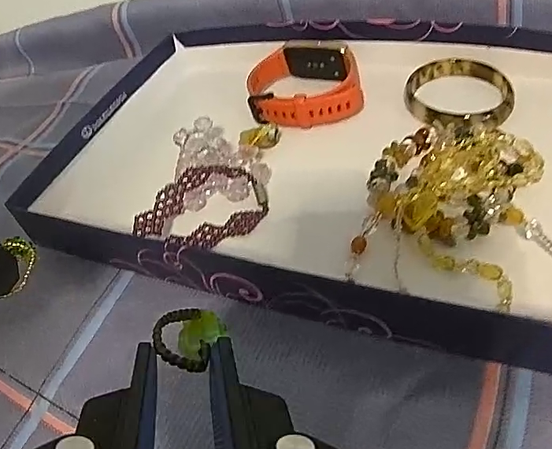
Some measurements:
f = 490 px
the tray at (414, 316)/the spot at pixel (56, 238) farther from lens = spot at pixel (56, 238)
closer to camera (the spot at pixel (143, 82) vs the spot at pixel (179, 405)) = spot at pixel (179, 405)
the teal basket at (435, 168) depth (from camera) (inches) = No teal basket in this image.
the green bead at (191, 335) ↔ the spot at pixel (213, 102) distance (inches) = 8.1
